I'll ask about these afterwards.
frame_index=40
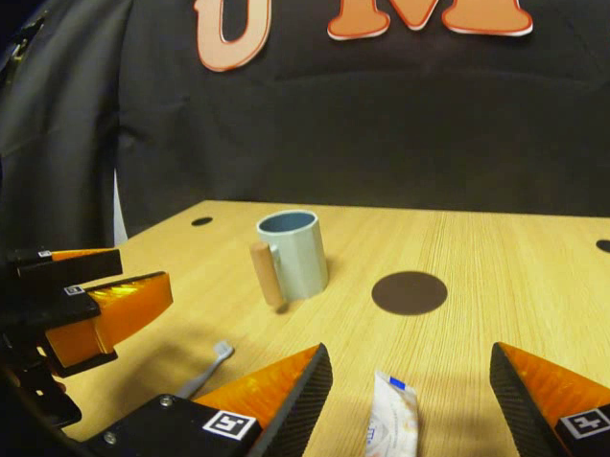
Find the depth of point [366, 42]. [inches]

17.3

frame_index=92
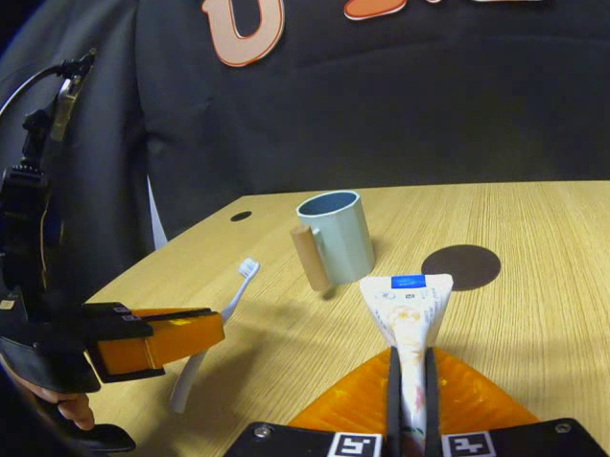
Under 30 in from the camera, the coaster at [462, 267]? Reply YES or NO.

YES

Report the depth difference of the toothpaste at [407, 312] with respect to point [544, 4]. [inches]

-3.2

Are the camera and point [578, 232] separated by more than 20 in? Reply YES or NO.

NO

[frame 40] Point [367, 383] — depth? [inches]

9.3

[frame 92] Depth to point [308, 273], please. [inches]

12.4

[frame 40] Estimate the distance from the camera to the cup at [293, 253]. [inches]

13.6

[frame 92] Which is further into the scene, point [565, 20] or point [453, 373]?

point [565, 20]

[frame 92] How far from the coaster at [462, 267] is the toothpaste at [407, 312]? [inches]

8.1

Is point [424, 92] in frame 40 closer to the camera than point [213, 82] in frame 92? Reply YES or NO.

YES

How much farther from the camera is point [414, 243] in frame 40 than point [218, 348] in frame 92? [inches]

5.5

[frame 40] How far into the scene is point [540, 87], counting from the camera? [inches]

12.8

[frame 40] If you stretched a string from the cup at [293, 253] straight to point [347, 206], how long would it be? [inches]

13.3

